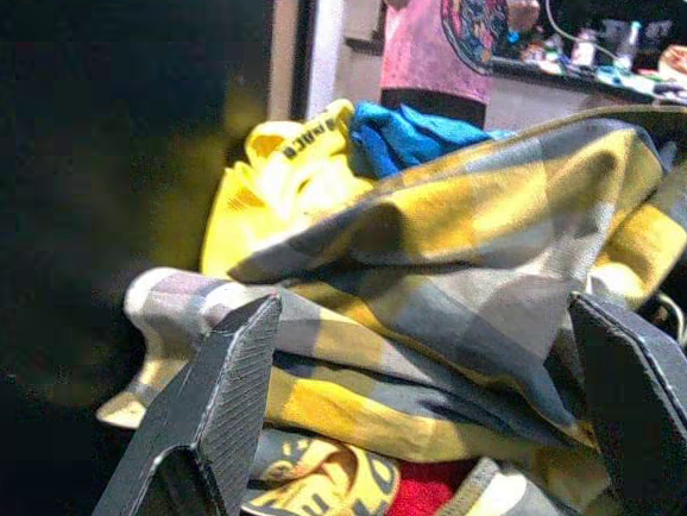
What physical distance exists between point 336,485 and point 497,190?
147 millimetres

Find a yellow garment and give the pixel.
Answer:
(268,180)

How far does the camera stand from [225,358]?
8.4 cm

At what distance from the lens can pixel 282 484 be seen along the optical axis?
8.50 inches

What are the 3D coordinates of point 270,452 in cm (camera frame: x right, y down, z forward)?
(-3.3, 8.6, 21.7)

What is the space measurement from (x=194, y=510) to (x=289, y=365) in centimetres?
17.3

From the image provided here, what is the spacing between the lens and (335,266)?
264mm

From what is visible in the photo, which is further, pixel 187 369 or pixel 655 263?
pixel 655 263

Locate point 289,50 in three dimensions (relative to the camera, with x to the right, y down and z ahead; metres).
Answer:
(-0.113, -0.431, 0.999)

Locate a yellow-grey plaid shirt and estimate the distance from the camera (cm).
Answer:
(477, 264), 22.0 cm

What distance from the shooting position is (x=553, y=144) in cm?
20.6

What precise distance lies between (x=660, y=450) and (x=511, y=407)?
0.487ft

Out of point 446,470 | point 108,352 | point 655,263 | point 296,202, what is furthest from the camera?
point 296,202

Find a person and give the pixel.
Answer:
(454, 26)

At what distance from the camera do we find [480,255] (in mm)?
216

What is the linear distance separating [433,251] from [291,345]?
0.086 m

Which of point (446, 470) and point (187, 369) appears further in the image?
point (446, 470)

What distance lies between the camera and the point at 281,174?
422 mm

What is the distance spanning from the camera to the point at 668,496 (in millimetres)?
69

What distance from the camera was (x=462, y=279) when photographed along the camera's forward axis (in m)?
0.216
